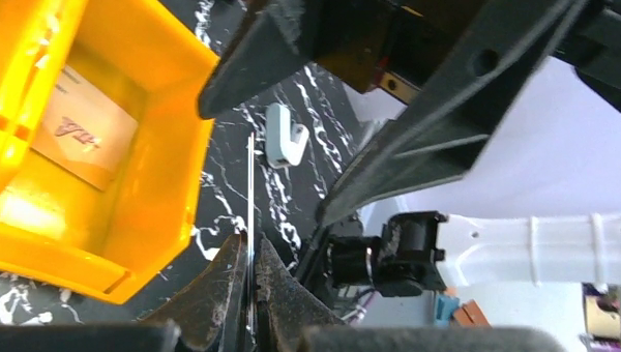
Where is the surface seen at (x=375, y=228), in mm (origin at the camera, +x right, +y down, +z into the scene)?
(100, 83, 726)

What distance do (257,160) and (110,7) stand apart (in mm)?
237

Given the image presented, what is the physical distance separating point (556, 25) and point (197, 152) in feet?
0.683

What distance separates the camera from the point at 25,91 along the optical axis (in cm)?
19.5

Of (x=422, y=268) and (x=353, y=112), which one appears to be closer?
(x=422, y=268)

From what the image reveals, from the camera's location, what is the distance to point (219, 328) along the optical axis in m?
0.069

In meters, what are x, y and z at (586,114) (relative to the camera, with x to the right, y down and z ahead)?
(0.376, -0.084, 0.662)

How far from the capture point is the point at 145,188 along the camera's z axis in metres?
0.303

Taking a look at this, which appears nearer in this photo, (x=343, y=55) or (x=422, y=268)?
(x=343, y=55)

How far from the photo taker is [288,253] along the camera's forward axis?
1.660 ft

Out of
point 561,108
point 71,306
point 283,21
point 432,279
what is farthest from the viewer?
point 561,108

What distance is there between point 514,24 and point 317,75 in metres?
0.478

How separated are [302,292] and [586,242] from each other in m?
0.416

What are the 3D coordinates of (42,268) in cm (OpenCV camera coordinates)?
(-14.8, 5.1, 23.0)

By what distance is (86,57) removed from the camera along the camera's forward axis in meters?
0.308

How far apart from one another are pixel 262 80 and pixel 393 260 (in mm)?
325

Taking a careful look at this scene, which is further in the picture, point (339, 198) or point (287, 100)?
point (287, 100)

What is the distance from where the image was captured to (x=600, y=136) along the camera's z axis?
672 millimetres

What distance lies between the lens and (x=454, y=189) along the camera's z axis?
0.812 m

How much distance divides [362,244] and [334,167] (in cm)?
13.2

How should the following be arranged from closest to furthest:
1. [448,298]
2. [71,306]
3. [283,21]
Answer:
[283,21] → [71,306] → [448,298]

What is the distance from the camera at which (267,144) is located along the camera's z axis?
1.610 ft

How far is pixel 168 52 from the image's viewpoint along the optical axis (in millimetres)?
306
